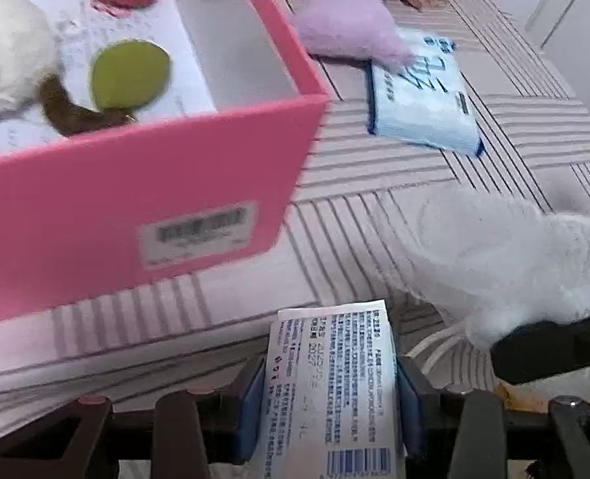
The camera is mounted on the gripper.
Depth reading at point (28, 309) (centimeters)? 20.5 centimetres.
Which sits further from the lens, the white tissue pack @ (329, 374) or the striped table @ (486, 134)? The striped table.
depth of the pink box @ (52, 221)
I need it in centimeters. 15.9 centimetres.
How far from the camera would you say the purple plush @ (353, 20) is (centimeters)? 32.4 centimetres.
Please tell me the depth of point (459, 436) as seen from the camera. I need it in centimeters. 8.5 centimetres.
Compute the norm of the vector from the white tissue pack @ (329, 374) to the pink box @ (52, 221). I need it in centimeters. 10.7 centimetres.
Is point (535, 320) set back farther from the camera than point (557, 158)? No.
